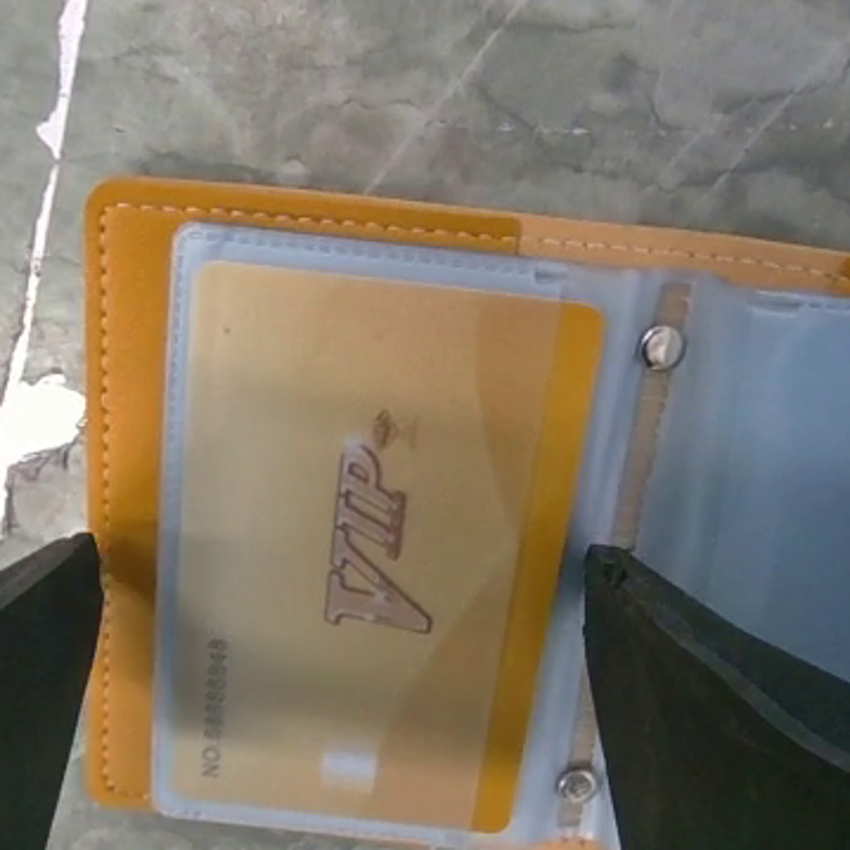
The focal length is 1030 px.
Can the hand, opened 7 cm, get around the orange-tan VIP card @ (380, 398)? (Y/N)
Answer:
Y
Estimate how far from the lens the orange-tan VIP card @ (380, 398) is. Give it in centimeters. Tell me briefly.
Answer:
14.0 cm.
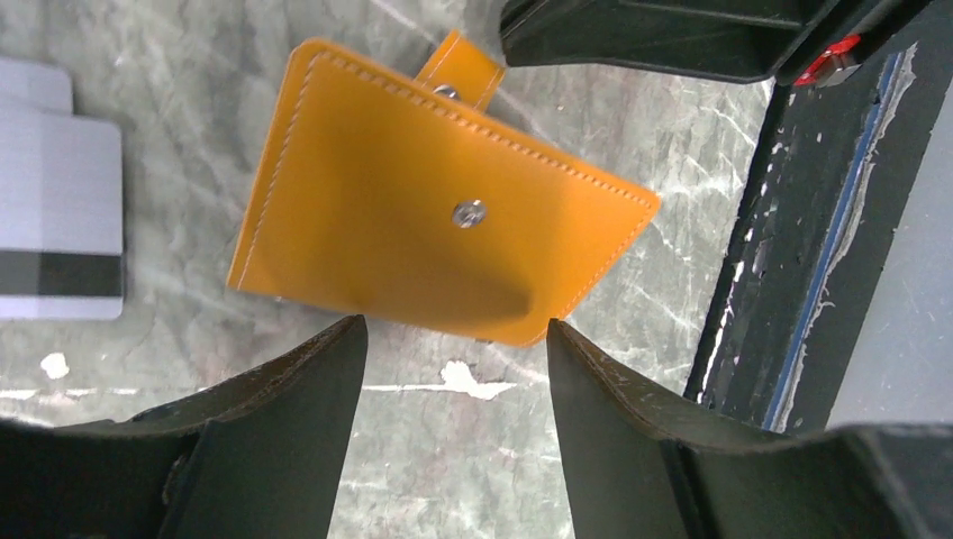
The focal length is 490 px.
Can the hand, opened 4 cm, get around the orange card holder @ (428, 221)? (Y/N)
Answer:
N
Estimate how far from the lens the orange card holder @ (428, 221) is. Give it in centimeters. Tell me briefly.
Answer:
12.9 cm.
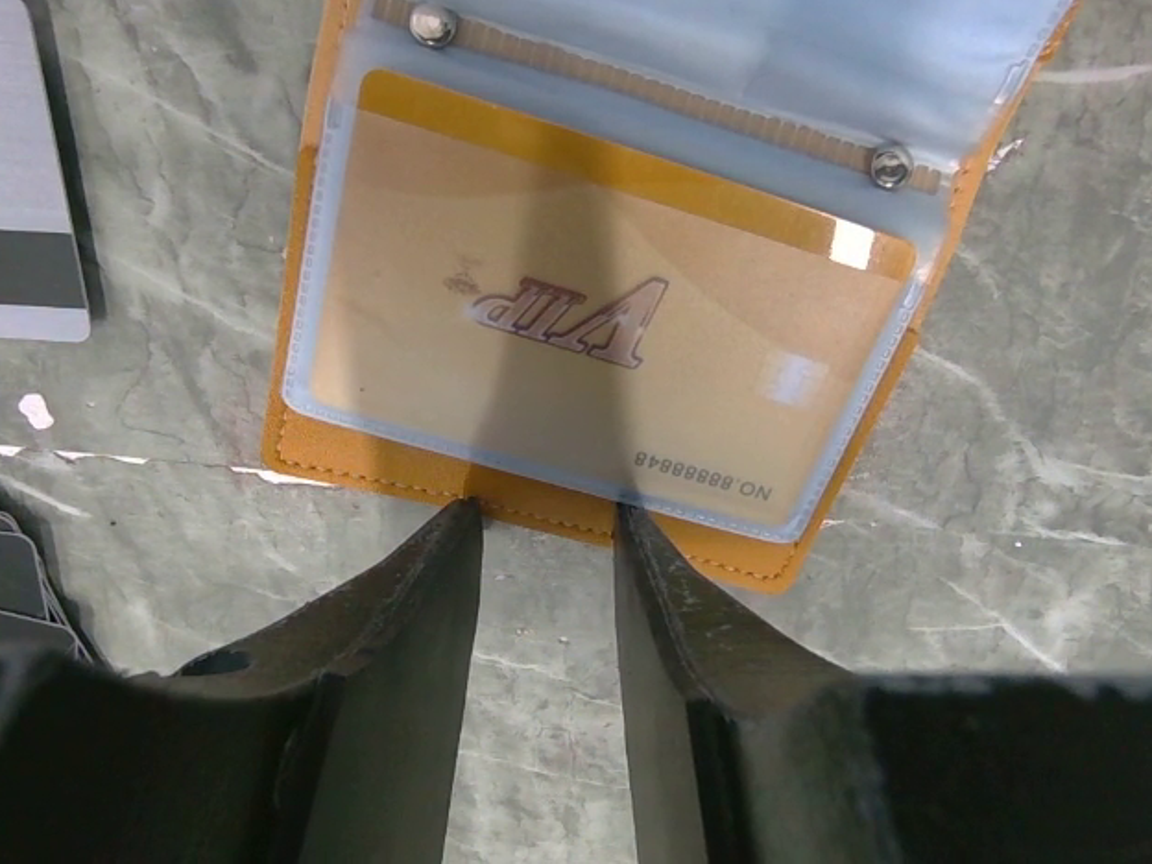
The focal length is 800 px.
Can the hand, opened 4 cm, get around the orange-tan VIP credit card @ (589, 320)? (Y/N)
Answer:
N
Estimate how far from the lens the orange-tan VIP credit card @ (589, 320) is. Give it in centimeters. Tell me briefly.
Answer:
12.6 cm.
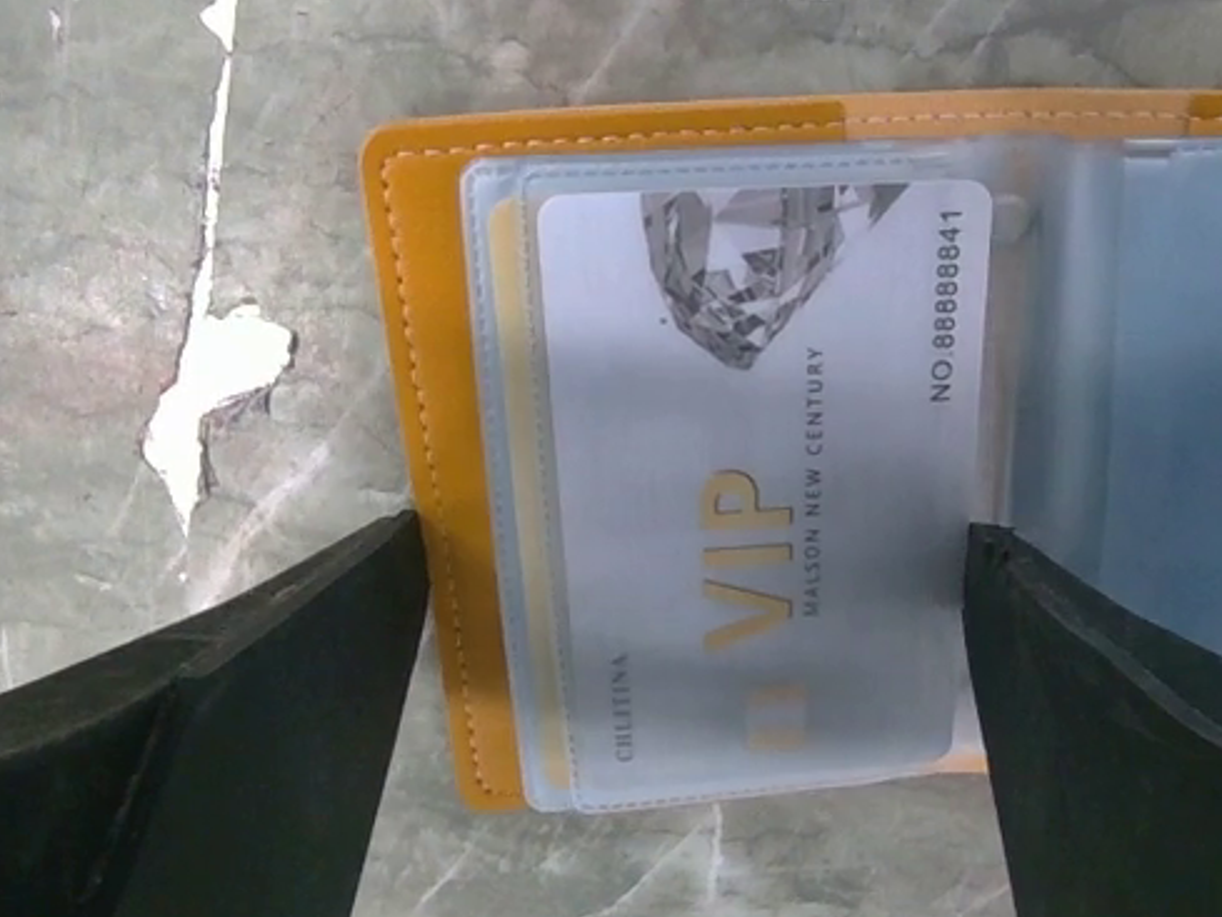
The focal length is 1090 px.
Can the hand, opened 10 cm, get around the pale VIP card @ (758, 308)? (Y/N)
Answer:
Y
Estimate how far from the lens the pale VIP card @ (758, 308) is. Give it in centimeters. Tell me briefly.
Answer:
12.7 cm.
